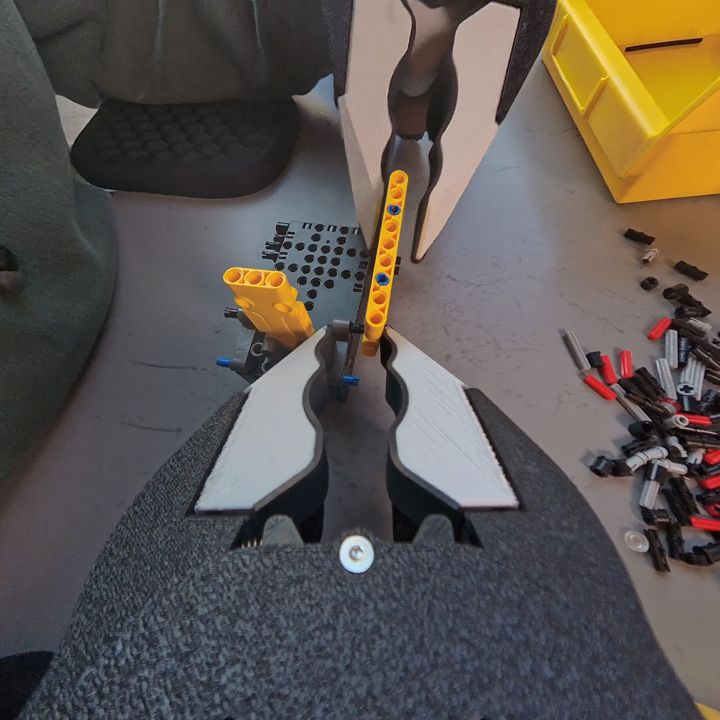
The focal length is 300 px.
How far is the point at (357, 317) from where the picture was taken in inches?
Approx. 6.3in.
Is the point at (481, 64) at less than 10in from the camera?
Yes.
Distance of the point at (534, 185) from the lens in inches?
Approx. 8.8in.
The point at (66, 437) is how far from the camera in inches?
Approx. 6.8in.
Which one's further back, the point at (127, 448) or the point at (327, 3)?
The point at (127, 448).
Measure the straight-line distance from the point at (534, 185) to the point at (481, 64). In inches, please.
Approx. 4.9in.
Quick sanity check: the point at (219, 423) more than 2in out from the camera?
Yes.
